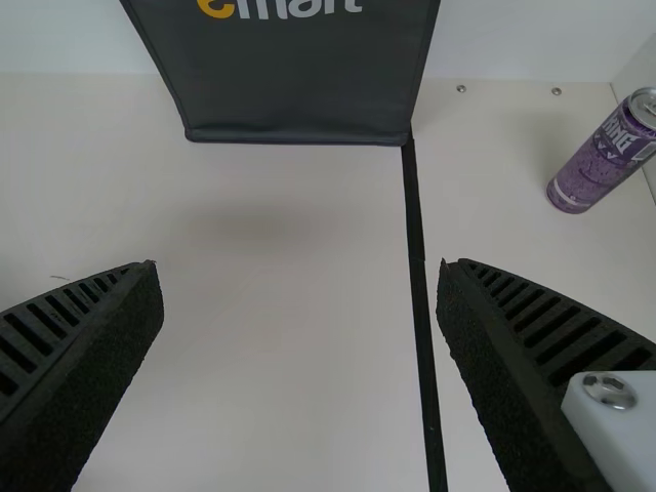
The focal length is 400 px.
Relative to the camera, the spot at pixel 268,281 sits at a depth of 18 inches.
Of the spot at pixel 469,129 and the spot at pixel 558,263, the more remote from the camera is the spot at pixel 469,129.
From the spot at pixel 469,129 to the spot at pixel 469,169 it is 3 inches.
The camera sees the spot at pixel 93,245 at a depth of 19 inches.
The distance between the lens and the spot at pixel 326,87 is 18 inches.
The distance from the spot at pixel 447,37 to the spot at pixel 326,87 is 8 inches.
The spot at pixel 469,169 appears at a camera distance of 21 inches.
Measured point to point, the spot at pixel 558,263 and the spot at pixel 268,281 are 13 inches apart.
